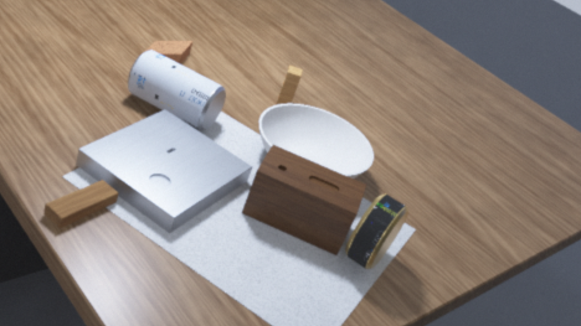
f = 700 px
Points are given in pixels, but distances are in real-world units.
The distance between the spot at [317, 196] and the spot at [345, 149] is 20 centimeters.
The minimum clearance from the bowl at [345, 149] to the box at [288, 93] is 6 centimeters.
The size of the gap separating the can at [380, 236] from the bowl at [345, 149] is 6 centimeters.
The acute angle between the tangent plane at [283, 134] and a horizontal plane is 40 degrees.
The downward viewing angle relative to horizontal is 33 degrees.
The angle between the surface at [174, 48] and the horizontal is 22 degrees.
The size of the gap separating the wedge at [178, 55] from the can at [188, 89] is 8 centimeters.
